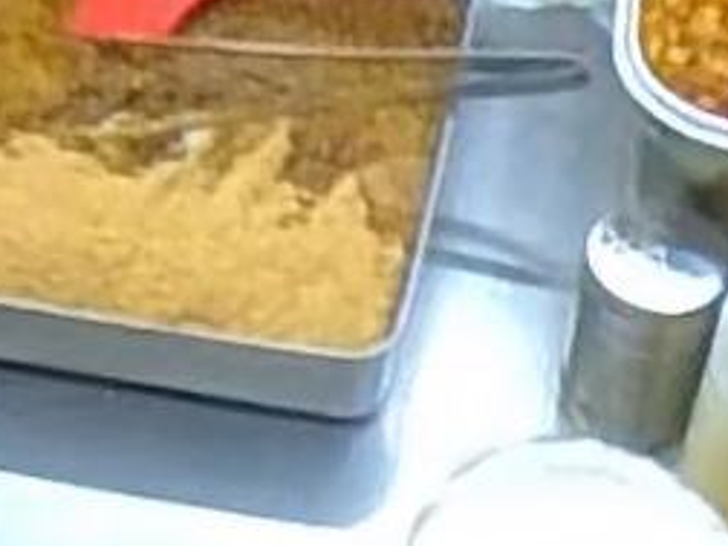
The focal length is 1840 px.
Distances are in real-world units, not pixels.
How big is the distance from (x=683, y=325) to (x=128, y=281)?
251mm

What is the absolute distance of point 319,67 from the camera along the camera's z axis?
99.2cm

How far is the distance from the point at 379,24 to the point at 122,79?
149mm

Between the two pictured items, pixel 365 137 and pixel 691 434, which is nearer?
pixel 691 434

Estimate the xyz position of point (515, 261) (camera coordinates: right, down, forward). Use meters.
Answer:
(0.075, -0.006, 0.932)

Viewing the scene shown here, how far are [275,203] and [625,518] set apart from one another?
25.9 centimetres

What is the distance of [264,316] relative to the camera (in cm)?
85.8

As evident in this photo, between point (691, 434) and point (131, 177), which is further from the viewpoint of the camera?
point (131, 177)

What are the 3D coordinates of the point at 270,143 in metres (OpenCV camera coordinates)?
(-0.049, -0.068, 0.961)

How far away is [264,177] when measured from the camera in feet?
3.063

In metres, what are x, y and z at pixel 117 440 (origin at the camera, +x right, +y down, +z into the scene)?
(-0.114, 0.078, 0.852)

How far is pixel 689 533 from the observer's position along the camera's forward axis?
2.441ft

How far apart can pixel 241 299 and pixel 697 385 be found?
0.211m

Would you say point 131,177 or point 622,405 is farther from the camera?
point 131,177

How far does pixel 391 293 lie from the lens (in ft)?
2.916

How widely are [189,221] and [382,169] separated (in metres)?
0.113

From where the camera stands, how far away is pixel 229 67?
99.8 cm

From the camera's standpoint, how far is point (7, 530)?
82.0cm

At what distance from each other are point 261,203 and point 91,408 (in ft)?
0.445

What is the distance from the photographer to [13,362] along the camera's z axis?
2.870ft

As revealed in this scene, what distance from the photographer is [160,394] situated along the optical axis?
2.842 ft
